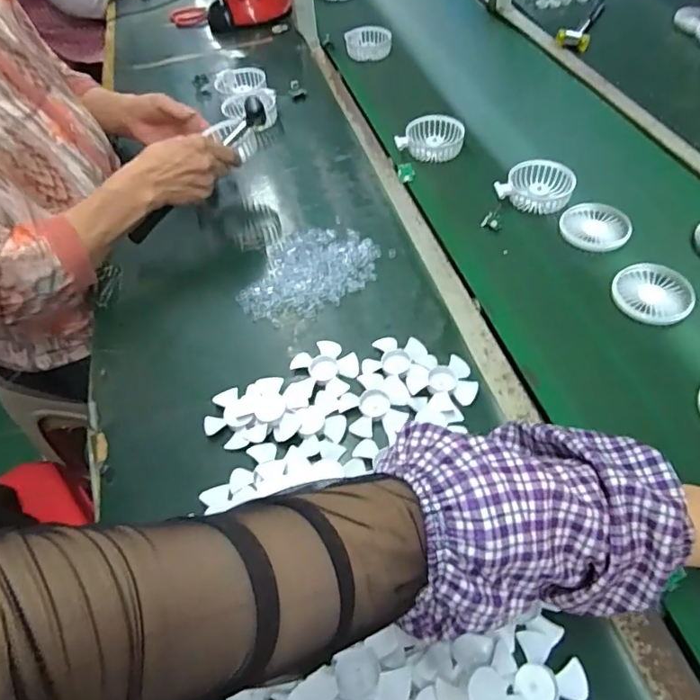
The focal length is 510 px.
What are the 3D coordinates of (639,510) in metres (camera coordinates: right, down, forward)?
(0.164, 0.091, 0.275)

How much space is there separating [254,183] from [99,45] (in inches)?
39.45

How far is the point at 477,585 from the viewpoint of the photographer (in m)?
0.258

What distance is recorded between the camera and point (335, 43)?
1102 millimetres

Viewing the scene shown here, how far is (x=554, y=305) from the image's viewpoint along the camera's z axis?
600 mm

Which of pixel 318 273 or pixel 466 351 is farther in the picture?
pixel 318 273

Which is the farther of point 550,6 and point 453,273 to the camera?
point 550,6

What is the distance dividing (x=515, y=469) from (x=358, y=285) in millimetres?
395

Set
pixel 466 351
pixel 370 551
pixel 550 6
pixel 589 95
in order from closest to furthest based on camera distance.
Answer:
pixel 370 551
pixel 466 351
pixel 589 95
pixel 550 6

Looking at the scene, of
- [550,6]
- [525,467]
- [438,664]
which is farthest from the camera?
[550,6]

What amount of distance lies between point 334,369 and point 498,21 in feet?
3.602

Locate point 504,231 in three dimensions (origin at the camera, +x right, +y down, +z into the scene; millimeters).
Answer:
(211, -161, 686)

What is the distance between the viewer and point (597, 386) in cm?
51.7

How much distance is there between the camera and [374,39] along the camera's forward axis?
3.481 ft

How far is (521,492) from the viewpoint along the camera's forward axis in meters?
0.262

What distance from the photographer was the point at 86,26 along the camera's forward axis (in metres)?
1.407

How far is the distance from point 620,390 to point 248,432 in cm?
38.3

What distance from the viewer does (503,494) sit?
0.254m

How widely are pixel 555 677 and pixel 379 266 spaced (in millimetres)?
467

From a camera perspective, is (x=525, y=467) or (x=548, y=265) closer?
(x=525, y=467)

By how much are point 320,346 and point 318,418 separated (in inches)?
3.57

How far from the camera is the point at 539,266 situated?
2.114 ft

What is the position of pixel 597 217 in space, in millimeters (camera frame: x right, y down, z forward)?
(340, -182, 684)
